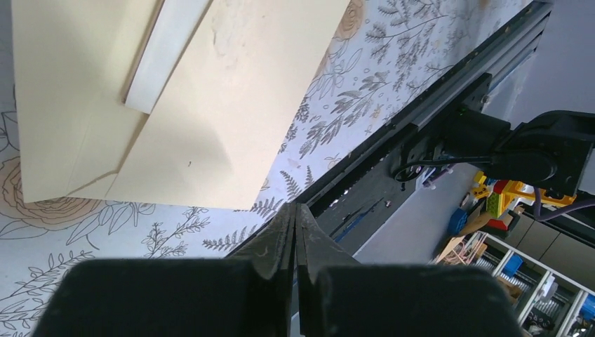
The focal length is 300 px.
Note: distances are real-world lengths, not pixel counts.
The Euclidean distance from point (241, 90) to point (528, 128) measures 32.1 centimetres.
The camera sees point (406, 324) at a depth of 2.9 centimetres.
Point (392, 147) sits 32.8 centimetres from the camera.
